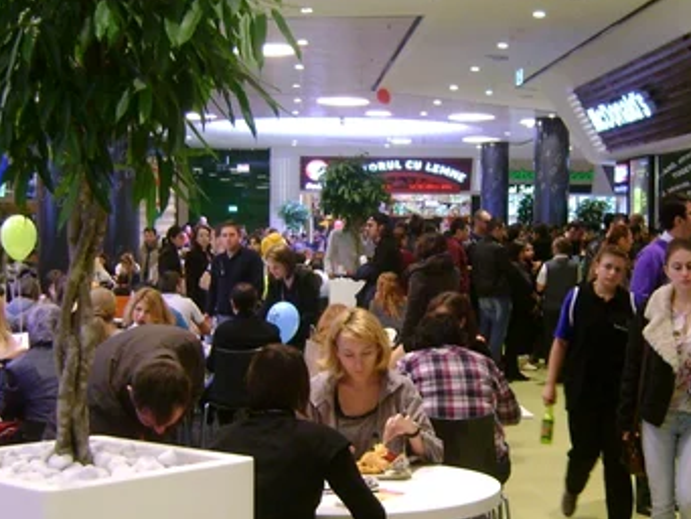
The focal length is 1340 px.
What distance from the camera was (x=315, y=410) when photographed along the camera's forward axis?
15.3 ft

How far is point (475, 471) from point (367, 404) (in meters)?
0.53

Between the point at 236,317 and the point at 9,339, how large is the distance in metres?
1.36

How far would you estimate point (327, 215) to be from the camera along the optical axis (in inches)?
581

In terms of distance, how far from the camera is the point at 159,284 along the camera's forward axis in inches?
399

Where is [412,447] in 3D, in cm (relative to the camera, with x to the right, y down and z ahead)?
(22, 63, 445)

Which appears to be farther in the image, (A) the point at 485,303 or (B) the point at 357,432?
(A) the point at 485,303

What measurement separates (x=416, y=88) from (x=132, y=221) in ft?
21.8

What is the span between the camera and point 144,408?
401 centimetres

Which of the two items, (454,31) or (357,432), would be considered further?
(454,31)

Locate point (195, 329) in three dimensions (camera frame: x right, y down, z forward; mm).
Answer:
(-1020, 479, 9227)

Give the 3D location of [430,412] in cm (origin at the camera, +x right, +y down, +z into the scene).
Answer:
(33, 59, 514)

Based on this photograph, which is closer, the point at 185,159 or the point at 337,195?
the point at 185,159

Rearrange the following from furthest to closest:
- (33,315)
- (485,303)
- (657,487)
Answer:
(485,303) > (33,315) > (657,487)

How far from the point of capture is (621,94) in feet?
52.5

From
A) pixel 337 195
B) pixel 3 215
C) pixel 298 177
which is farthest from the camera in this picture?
pixel 298 177

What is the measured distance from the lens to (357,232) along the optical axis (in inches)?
579

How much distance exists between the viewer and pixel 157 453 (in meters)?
2.82

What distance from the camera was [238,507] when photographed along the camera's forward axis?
272 cm

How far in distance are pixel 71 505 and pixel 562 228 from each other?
1573cm

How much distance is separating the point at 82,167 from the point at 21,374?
128 inches

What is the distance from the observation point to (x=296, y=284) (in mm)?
10040

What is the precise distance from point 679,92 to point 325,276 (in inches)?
167
